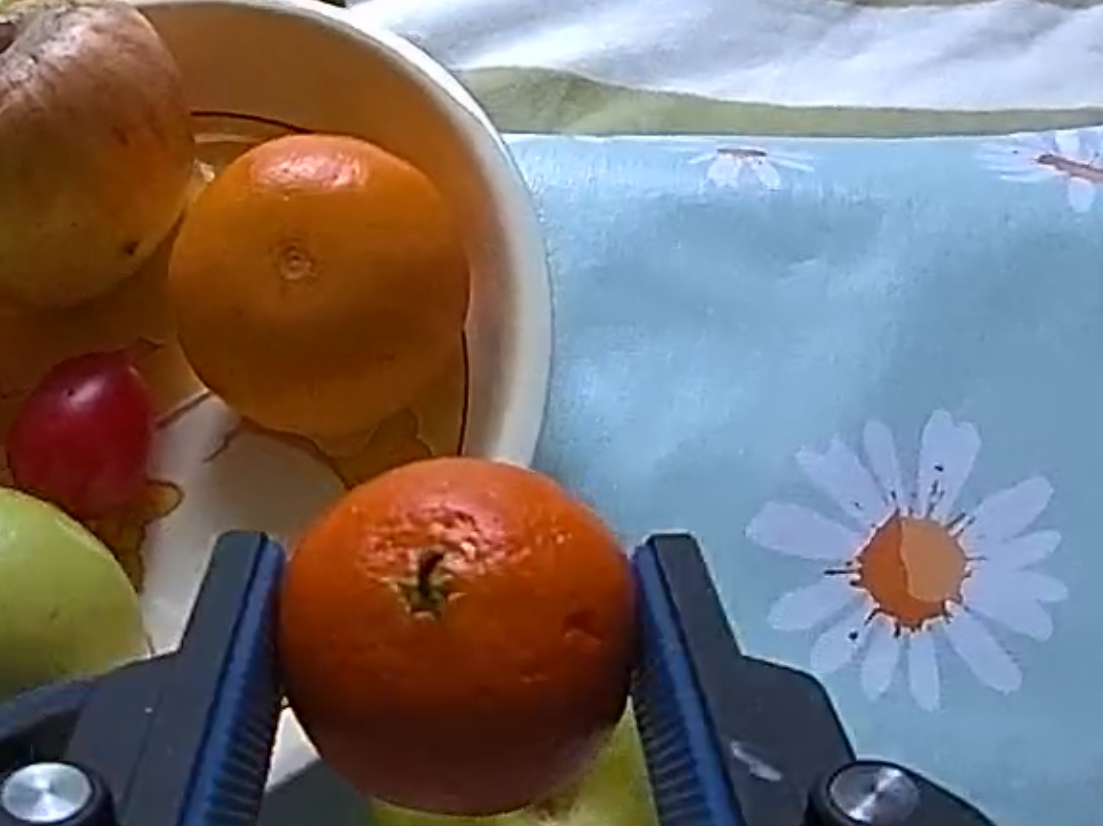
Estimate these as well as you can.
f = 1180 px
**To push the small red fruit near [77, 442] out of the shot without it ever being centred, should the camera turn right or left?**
right

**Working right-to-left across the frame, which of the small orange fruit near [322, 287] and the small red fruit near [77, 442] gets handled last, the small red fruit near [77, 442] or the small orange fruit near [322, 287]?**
the small red fruit

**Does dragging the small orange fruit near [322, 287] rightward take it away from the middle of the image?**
no

